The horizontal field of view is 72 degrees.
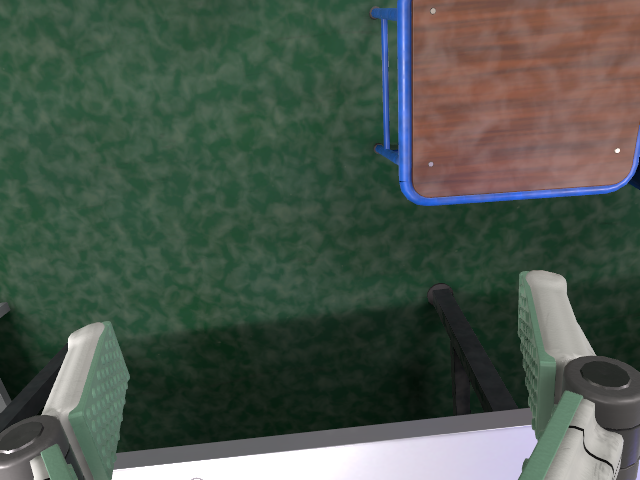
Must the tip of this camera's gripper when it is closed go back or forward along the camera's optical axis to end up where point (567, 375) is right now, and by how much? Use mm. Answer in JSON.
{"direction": "back", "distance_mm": 58}

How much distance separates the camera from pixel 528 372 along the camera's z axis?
0.122 m

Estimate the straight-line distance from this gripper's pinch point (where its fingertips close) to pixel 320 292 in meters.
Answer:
1.222

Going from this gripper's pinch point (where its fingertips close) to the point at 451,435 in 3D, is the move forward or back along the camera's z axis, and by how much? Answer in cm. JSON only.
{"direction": "forward", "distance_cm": 43.9}

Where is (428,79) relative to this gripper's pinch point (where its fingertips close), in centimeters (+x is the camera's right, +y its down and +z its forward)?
(17.9, -29.3, 57.0)

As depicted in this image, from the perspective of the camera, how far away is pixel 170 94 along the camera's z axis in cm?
116.6

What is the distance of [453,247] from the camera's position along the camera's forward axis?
1.315m

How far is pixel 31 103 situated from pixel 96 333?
4.275ft

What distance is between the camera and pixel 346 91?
1.161 metres

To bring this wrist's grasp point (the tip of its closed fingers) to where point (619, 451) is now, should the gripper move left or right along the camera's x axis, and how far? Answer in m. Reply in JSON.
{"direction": "right", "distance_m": 0.062}

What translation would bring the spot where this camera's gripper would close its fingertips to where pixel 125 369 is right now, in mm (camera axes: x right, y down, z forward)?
(-68, 16, 3)

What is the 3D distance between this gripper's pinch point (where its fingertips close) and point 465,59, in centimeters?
68.7

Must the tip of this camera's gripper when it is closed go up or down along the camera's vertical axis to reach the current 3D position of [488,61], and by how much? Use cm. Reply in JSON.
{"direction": "up", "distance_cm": 31.8}

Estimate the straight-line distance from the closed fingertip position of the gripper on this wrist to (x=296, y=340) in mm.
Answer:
1312

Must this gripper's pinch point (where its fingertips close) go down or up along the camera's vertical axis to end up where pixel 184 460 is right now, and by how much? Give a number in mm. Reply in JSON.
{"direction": "down", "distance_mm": 277}

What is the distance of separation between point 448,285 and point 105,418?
4.314ft

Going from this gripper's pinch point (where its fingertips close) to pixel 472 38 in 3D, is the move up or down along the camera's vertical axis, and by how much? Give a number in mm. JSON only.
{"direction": "up", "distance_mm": 350}

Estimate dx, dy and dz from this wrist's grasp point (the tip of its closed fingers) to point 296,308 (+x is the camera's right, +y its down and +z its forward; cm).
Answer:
(-7.2, 18.5, 123.5)

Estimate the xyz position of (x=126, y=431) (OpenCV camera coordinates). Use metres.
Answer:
(-0.685, 0.678, 1.569)

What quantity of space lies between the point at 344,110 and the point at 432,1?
50.5cm
